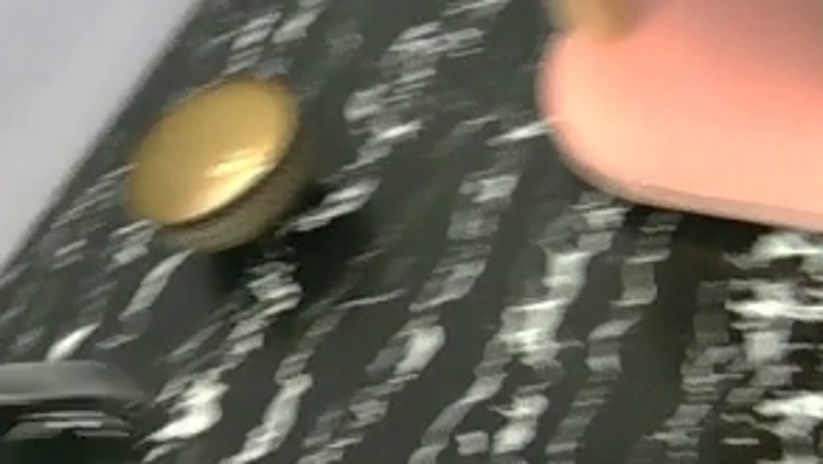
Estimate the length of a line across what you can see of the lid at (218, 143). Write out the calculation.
Physical size ≈ 10.9 cm
Opposite edges: (136, 216), (282, 88)
Size in the image = √((282 − 136)² + (216 − 88)²) = 194 px
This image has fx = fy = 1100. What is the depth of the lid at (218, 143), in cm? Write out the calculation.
Distance from the camera = focal length × physical size / size in the image = 1100 × 10.9 / 194 = 61.8 cm
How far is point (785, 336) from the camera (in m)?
0.455
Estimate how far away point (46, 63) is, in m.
0.793
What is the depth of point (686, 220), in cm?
51.0
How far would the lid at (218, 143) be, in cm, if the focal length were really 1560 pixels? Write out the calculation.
Distance from the camera = focal length × physical size / size in the image = 1560 × 10.9 / 194 = 87.6 cm
